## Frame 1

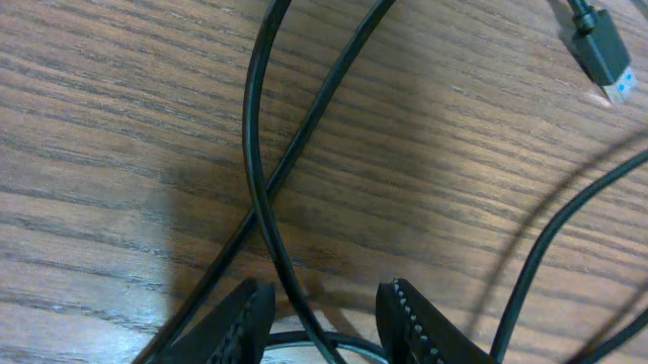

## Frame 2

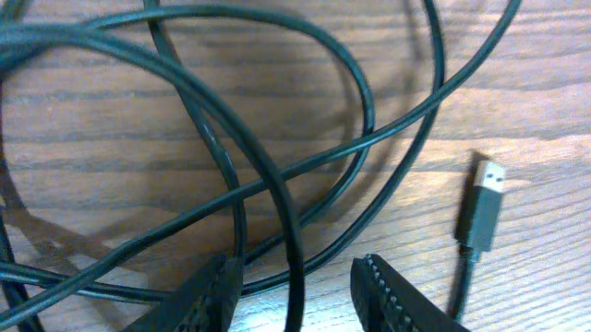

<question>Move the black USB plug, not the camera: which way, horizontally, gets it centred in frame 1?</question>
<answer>left</answer>
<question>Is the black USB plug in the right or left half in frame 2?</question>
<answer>right</answer>
